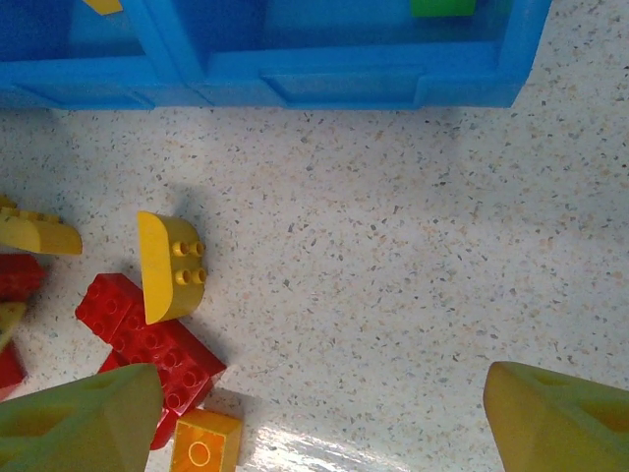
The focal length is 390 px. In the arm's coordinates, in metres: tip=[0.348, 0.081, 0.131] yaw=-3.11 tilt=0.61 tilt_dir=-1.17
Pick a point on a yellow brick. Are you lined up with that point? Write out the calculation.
Yellow brick: pixel (171, 248)
Spot straight below the gripper: (375, 325)
Gap right in the image ≈ -0.107 m
Gap up in the image ≈ 0.043 m
Image right, in the arm's axes = (cos(yaw), sin(yaw)) = (cos(-3.11), sin(-3.11)) = (-1.000, -0.032)
Image up, in the arm's axes = (-sin(yaw), cos(yaw)) = (0.032, -1.000)
Move = gap right × image right + gap up × image up = -0.107 × (-1.000, -0.032) + 0.043 × (0.032, -1.000) = (0.108, -0.040) m
New position = tip + move = (0.348, 0.081) + (0.108, -0.040) = (0.456, 0.041) m
Length of the move = √(0.108² + (-0.040)²) = 0.115 m
Lined up (within 0.02 m)? 0.115 ≥ 0.02, so no
